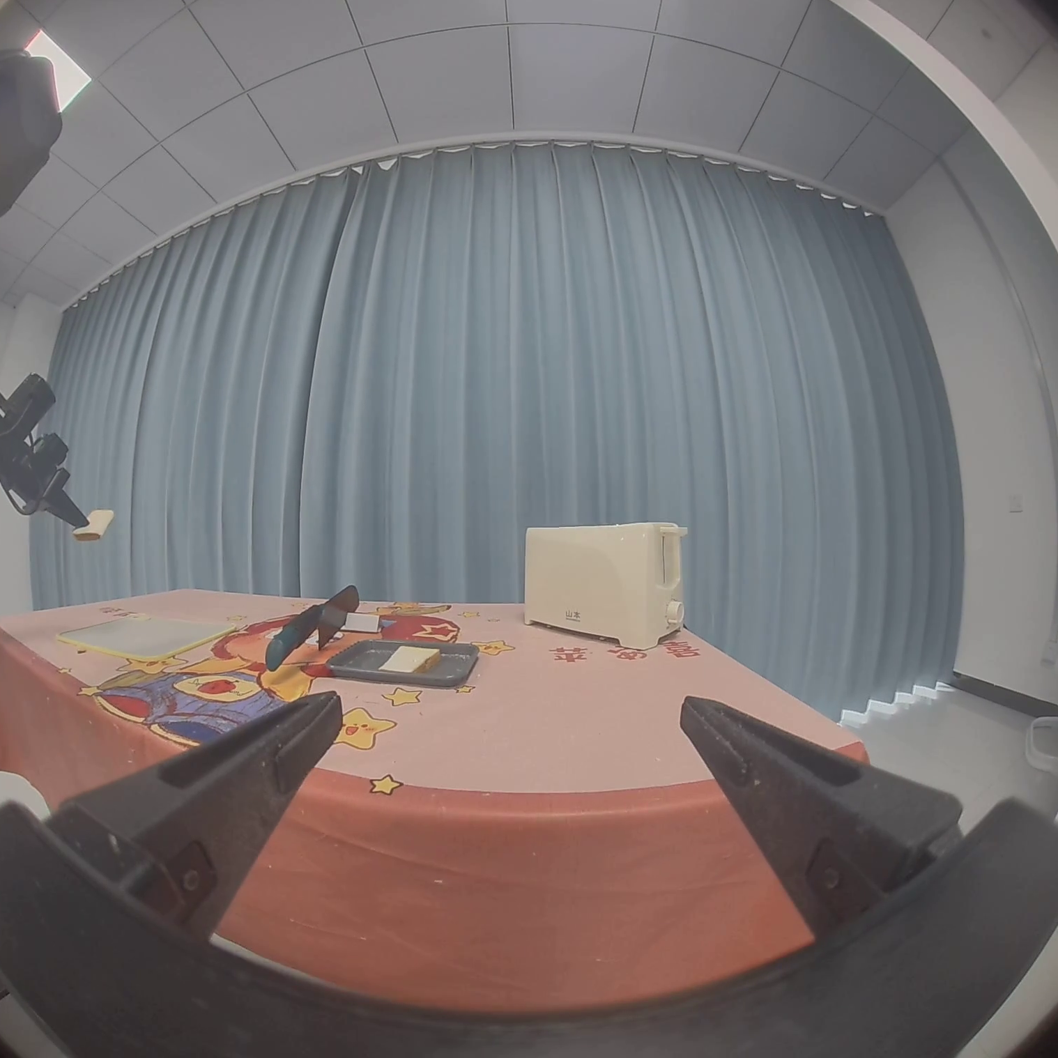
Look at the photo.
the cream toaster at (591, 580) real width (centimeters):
14.8
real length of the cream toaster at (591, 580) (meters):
0.235
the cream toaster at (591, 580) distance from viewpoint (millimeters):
486
